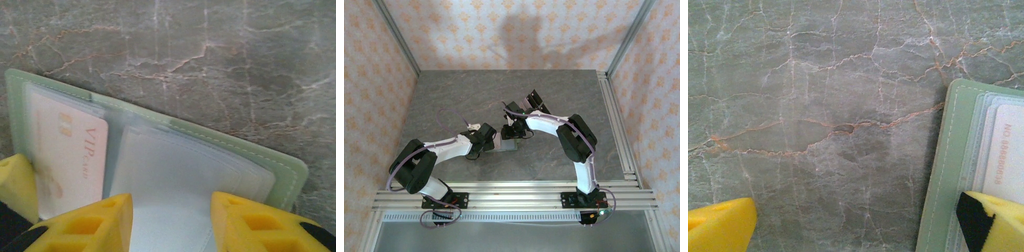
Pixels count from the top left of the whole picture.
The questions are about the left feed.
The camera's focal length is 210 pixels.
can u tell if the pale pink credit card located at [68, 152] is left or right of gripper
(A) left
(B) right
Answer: A
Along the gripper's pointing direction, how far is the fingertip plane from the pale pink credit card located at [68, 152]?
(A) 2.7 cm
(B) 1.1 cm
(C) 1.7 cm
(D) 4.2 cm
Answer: A
